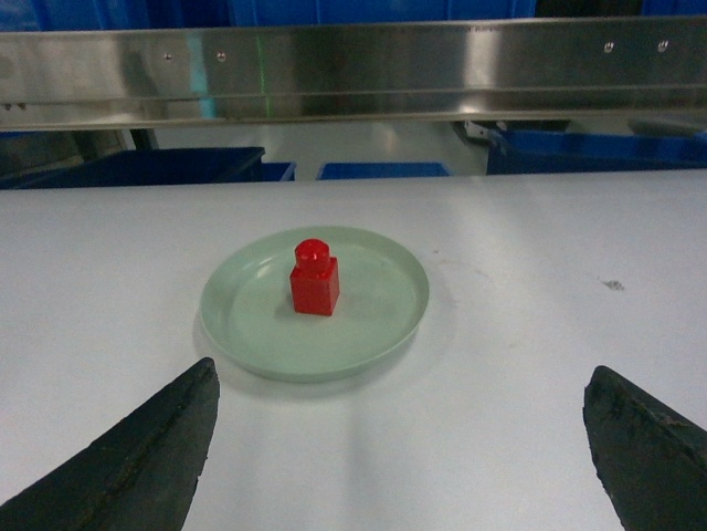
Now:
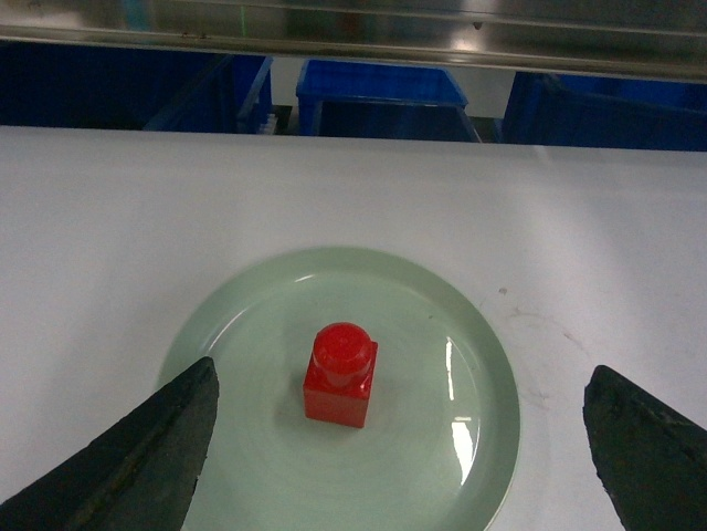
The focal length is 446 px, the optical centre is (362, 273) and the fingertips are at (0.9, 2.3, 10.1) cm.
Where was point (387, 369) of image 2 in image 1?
[350, 289]
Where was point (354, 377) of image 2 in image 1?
[320, 267]
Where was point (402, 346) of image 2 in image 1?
[361, 279]
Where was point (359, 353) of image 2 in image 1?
[321, 252]
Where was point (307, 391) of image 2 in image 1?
[292, 280]
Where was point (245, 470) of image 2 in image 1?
[256, 336]
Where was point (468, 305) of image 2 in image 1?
[405, 251]
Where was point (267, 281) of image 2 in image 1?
[275, 248]
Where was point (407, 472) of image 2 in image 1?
[355, 334]
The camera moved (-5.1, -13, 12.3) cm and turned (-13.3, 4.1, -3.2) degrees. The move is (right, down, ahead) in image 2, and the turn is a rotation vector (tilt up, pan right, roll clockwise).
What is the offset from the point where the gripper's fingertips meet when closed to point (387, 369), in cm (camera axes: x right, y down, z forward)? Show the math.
In image 1: (350, 289)
Lens distortion: small
Without the rotation = (350, 289) rotated by (13.3, -4.1, 3.2) degrees = (319, 183)
Parallax in y = 183 - 369 = -186 px
Pixels from centre = 183 - 273 = -90 px
Depth = (focal length · move down - pixels from centre · move ahead) / parallax = (446 · (-13) - (-90) · 12.3) / (-186) = (-5798 - (-1107)) / (-186) = -4691 / (-186) = 25.2 cm
Right of the camera = (x - centre x) · depth / focal length = (387 - 362) · 25.2 / 446 = 1.4 cm
Down from the camera = (y - centre y) · depth / focal length = (369 - 273) · 25.2 / 446 = 5.4 cm
From the fingertips = (right, down, depth) - fingertips = (1.4, 5.4, 25.2) - (0.9, 2.3, 10.1) = (0.5, 3.1, 15.1) cm
Would closing now pinch that exact spot? no
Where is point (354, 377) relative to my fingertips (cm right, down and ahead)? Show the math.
In image 1: (320, 267)
Lens distortion: small
Without the rotation = (320, 267) rotated by (13.3, -4.1, 3.2) degrees = (289, 157)
Parallax in y = 157 - 377 = -220 px
Pixels from centre = 157 - 273 = -116 px
Depth = (focal length · move down - pixels from centre · move ahead) / parallax = (446 · (-13) - (-116) · 12.3) / (-220) = (-5798 - (-1426.8)) / (-220) = -4371.2 / (-220) = 19.9 cm
Right of the camera = (x - centre x) · depth / focal length = (354 - 362) · 19.9 / 446 = -0.4 cm
Down from the camera = (y - centre y) · depth / focal length = (377 - 273) · 19.9 / 446 = 4.6 cm
From the fingertips = (right, down, depth) - fingertips = (-0.4, 4.6, 19.9) - (0.9, 2.3, 10.1) = (-1.3, 2.3, 9.8) cm
Would closing now pinch that exact spot? no
